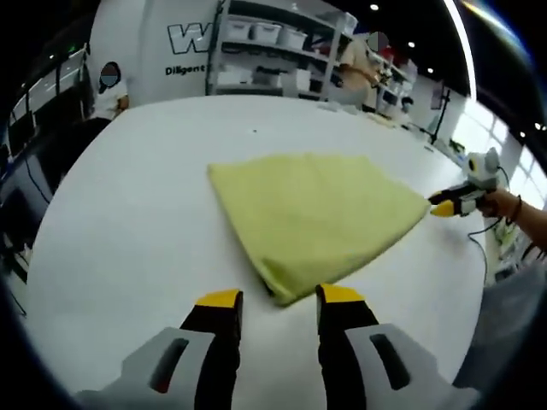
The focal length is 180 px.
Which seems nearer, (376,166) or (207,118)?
(376,166)

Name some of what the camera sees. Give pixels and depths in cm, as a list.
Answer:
- plain pale yellow-green cloth garment (312, 218): 20.7 cm
- plain white desk (128, 231): 14.9 cm

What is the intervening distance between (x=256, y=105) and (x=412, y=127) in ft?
5.939

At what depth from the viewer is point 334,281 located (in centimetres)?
15.2

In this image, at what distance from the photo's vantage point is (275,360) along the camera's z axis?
3.72 inches

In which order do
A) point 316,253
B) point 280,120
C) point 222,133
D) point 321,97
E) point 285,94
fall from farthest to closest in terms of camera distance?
point 321,97 → point 285,94 → point 280,120 → point 222,133 → point 316,253

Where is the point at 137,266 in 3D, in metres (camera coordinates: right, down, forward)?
(-0.131, 0.058, 0.125)

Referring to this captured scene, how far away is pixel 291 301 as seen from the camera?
0.438 ft

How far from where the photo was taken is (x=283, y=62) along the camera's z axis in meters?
2.171

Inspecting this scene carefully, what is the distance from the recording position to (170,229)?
16.6 centimetres

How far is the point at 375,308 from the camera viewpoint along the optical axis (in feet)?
0.435

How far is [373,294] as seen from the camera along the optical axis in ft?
0.473

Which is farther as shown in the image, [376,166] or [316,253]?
[376,166]

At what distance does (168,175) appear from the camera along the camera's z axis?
231 millimetres

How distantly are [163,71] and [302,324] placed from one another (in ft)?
8.706

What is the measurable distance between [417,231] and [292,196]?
0.695 feet

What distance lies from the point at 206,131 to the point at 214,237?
29.7 centimetres

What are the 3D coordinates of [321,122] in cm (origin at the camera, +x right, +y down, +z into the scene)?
(15.8, -29.0, 58.5)
